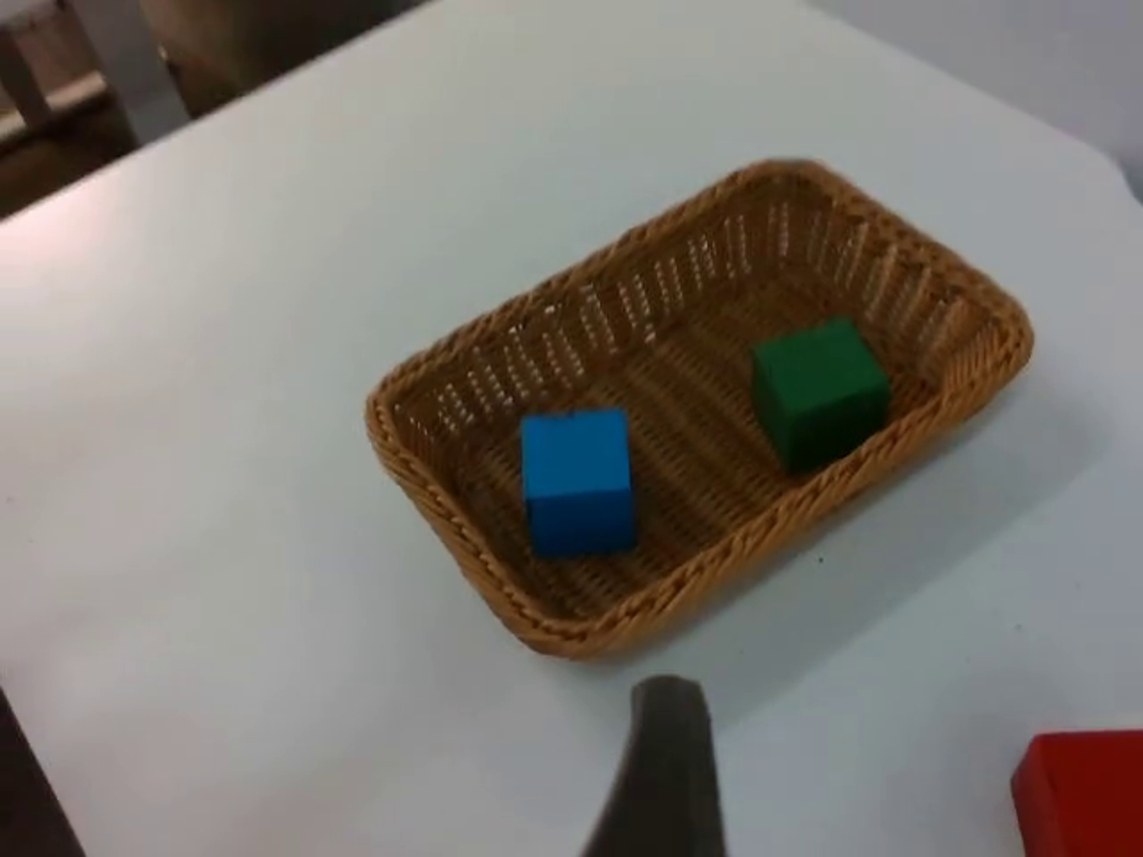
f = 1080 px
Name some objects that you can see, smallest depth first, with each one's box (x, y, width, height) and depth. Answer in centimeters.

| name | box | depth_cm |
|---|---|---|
| red cube | [1013, 730, 130, 127] | 40.4 |
| blue cube | [521, 409, 115, 148] | 49.8 |
| green cube | [752, 318, 137, 155] | 51.8 |
| brown wicker basket | [366, 161, 666, 498] | 61.5 |

